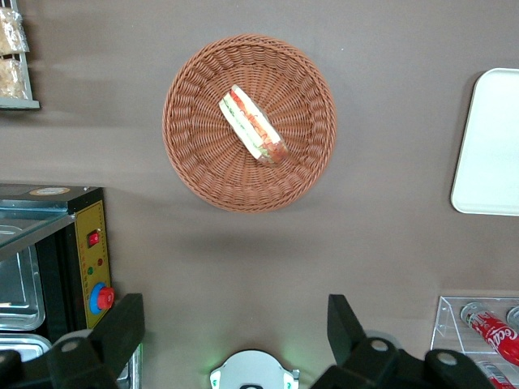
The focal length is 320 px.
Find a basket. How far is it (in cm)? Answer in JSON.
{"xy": [195, 155], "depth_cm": 58.1}
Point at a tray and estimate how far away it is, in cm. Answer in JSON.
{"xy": [486, 146], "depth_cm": 58.4}
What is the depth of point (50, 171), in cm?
60.3
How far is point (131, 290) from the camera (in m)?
0.66
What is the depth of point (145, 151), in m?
0.59
